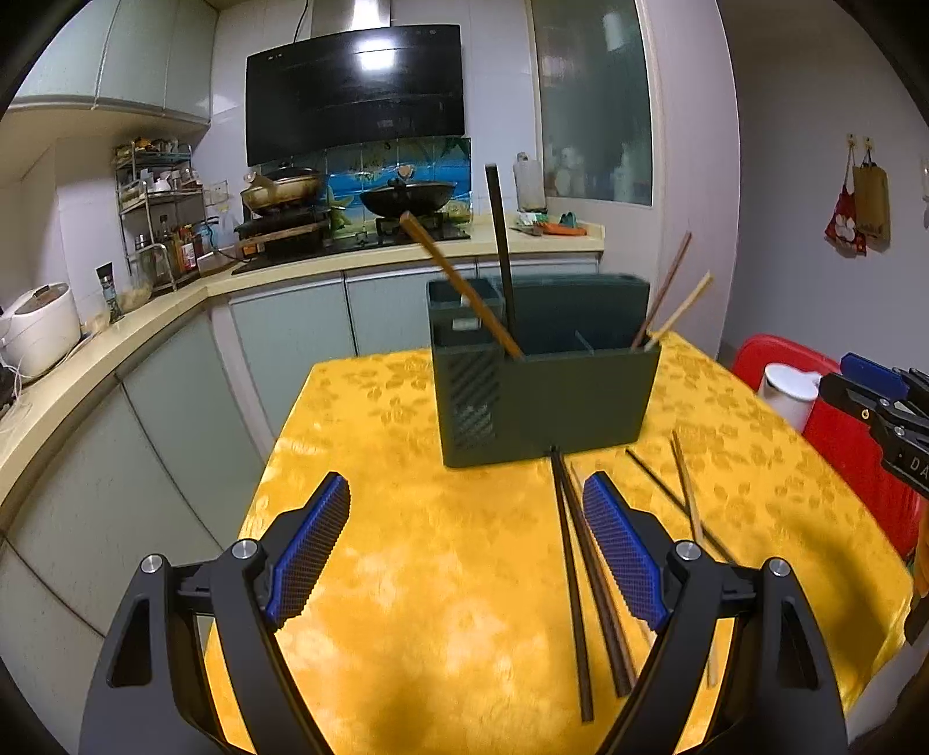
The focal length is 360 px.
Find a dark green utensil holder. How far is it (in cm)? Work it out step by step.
Location: (579, 391)
Edges: (540, 276), (554, 445)
Size in pixels = √((554 − 540)² + (445 − 276)²) = 170 px
Actual size ≈ 15.8 cm
Distance from the camera = focal length × actual size / size in pixels = 360 × 15.8 / 170 = 33.5 cm
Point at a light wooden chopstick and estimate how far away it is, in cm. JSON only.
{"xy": [407, 221], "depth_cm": 18.5}
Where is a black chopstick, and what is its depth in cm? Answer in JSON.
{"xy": [575, 622], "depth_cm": 19.4}
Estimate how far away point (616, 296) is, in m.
0.307
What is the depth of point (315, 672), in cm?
16.4
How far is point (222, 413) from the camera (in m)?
0.915
